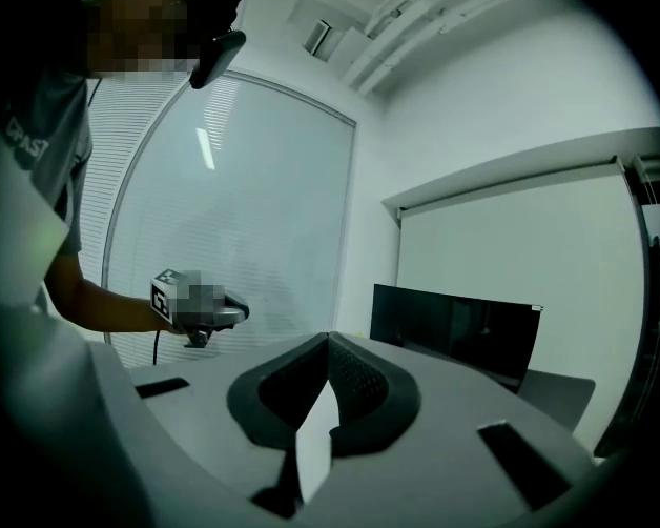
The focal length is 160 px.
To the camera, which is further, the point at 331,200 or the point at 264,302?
the point at 331,200

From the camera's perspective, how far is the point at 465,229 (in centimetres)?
66.1

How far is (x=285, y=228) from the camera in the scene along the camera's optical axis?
0.742 m

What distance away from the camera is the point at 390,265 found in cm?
106.2

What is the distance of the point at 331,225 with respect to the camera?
2.822 feet

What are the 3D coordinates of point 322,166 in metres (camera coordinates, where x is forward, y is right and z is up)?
(0.837, -0.047, 0.569)

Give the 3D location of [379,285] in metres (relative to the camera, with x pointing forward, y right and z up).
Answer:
(0.716, 0.232, -0.101)

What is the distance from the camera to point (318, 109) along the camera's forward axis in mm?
828

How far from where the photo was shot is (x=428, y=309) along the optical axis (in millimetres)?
487

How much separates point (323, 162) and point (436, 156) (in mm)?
658

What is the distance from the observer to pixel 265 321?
69.1cm

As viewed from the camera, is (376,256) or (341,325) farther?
(376,256)

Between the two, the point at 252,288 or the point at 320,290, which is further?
the point at 320,290

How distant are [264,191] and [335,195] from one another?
40.2 cm

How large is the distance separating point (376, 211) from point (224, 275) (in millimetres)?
954

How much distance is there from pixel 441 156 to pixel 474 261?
579 millimetres

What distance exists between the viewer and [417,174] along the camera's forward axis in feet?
2.577

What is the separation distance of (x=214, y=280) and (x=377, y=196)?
107.5 centimetres

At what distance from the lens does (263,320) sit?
686 mm

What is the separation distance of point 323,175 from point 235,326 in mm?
907

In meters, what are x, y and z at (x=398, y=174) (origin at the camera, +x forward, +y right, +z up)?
(0.921, 0.462, 0.599)
